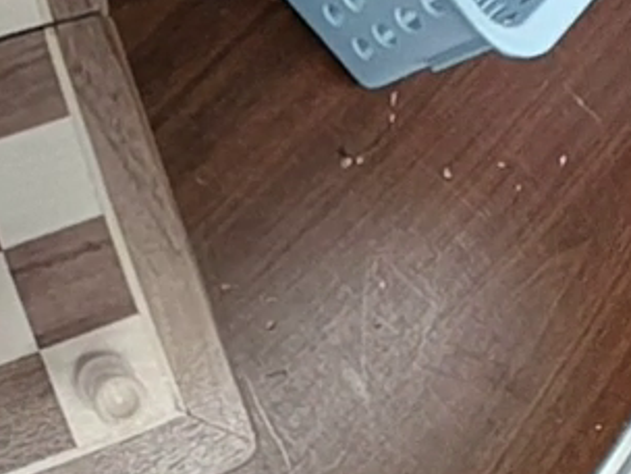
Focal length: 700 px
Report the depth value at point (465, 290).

10.6in

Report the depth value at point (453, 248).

10.6in

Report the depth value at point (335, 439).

9.6in

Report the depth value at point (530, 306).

11.2in

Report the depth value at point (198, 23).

9.1in

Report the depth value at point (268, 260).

9.3in

